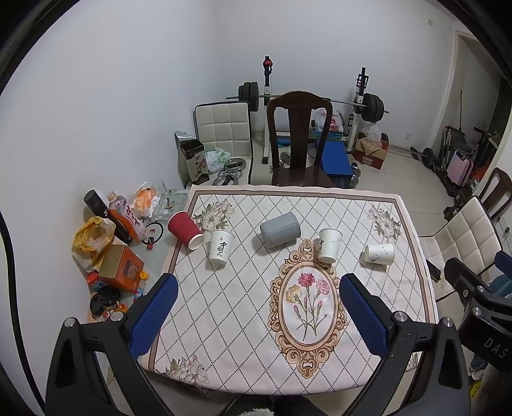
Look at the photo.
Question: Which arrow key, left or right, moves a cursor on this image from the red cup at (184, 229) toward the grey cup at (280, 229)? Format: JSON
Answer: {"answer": "right"}

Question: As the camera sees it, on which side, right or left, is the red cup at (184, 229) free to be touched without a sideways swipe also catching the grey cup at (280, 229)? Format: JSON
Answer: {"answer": "left"}

